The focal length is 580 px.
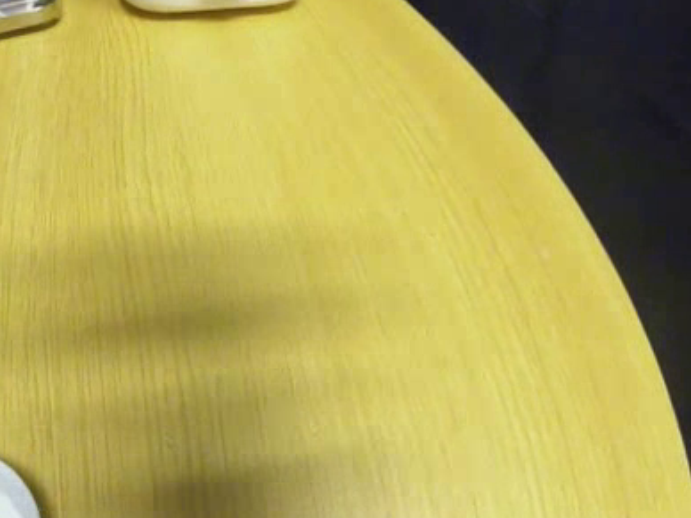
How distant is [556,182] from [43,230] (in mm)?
262

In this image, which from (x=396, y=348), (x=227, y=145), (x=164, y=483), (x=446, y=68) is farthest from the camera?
(x=446, y=68)

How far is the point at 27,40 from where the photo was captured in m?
0.329

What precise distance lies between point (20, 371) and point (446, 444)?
0.542 ft

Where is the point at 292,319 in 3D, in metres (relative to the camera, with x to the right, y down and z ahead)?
(-0.020, 0.027, 0.225)

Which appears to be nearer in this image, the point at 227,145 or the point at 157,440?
the point at 157,440

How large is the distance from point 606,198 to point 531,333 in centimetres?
54.4

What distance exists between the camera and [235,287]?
22.9 cm

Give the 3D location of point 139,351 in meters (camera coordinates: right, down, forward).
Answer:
(-0.076, 0.039, 0.205)

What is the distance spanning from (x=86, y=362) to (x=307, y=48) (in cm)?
25.8

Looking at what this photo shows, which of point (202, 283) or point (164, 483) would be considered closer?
point (164, 483)

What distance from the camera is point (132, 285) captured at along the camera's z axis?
0.221 m

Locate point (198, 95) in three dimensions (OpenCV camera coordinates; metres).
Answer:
(-0.072, -0.104, 0.302)

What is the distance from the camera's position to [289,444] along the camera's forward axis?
0.195m

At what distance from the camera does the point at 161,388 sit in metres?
0.197

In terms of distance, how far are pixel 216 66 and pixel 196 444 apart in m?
0.245

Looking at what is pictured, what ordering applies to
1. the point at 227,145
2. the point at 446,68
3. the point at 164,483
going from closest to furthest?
the point at 164,483 < the point at 227,145 < the point at 446,68

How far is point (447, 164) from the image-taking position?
0.297 metres

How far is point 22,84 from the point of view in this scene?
29.4 centimetres

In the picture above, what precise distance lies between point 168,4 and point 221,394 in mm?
296

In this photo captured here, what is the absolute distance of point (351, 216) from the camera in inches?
10.36

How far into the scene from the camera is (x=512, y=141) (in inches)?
12.67

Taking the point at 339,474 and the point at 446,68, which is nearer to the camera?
the point at 339,474
